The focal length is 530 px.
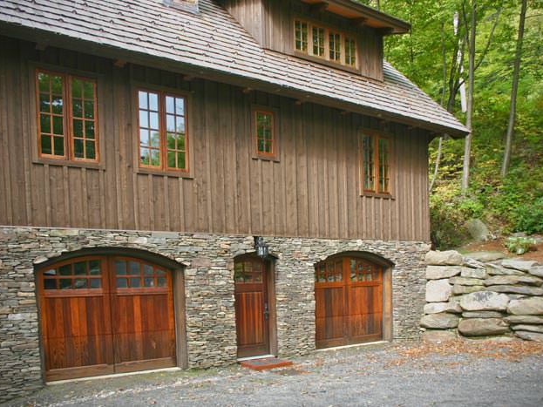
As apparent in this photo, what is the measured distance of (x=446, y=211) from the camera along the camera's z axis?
60.0ft

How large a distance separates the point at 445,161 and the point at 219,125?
49.3 feet

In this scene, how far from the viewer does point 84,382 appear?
8857mm

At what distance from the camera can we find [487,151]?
21648 mm

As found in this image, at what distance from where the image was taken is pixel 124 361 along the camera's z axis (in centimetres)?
948

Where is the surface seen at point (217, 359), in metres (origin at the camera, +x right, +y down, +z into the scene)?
(-1.06, 3.06, 10.29)

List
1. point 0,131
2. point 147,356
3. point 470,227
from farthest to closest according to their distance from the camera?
point 470,227 > point 147,356 > point 0,131

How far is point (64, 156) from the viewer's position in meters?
8.85

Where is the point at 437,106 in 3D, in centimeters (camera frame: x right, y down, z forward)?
(479, -280, 1519)

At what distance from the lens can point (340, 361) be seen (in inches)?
444

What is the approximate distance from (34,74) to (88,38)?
1087 mm

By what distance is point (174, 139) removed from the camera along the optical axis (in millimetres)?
10124

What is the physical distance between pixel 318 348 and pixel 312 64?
22.6 ft

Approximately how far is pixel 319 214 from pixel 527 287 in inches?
218

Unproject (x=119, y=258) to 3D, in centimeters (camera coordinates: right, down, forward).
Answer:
(-276, 100, 956)

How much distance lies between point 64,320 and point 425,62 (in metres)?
19.8

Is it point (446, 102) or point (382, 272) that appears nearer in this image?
point (382, 272)

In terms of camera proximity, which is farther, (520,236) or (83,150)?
(520,236)

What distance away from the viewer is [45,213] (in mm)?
8599

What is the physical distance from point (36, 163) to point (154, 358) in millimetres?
4135

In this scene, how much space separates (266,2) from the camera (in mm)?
12359

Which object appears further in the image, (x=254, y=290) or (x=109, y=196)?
(x=254, y=290)

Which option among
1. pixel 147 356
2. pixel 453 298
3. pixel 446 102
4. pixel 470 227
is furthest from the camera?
pixel 446 102
